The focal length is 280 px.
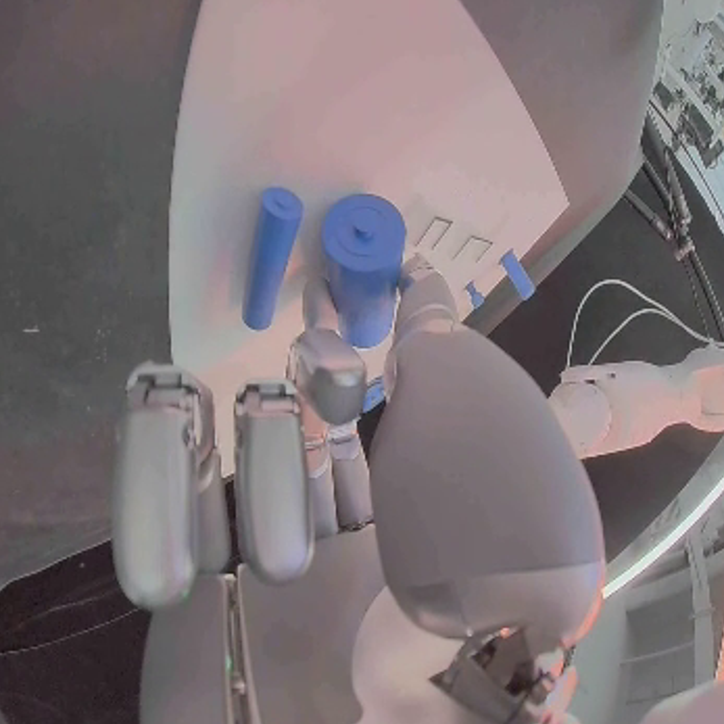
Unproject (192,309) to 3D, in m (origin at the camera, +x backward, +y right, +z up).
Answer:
(-0.109, -0.073, 0.018)

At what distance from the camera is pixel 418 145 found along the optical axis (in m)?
0.106

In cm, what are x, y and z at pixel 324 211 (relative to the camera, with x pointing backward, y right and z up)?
(-11.1, -1.6, 5.0)

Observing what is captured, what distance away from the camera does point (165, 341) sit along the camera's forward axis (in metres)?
0.116

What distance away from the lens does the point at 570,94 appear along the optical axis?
119 millimetres

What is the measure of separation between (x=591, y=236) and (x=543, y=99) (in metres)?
0.672

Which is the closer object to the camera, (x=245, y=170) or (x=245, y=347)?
(x=245, y=170)

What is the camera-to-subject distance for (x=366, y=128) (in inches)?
3.49

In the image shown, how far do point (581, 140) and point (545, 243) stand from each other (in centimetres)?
20.0

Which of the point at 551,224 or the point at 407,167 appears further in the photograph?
the point at 551,224

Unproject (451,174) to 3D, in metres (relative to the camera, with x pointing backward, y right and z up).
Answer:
(-0.131, 0.046, 0.079)

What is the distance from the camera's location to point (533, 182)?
18.2cm

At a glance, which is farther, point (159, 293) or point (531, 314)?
point (531, 314)

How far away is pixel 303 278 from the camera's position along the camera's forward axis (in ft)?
0.450

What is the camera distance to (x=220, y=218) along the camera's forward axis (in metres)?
0.086

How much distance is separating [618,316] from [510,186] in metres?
0.666

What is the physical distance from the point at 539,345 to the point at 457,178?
2.369 feet

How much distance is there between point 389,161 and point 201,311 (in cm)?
9.6

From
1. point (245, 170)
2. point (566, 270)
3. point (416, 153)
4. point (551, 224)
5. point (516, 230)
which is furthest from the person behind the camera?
point (566, 270)

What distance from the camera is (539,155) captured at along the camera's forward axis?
0.157 metres

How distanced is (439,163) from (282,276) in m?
0.086

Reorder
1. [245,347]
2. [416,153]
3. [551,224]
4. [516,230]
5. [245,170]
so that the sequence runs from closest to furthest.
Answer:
[245,170], [416,153], [245,347], [516,230], [551,224]

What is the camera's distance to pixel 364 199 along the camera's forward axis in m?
0.107
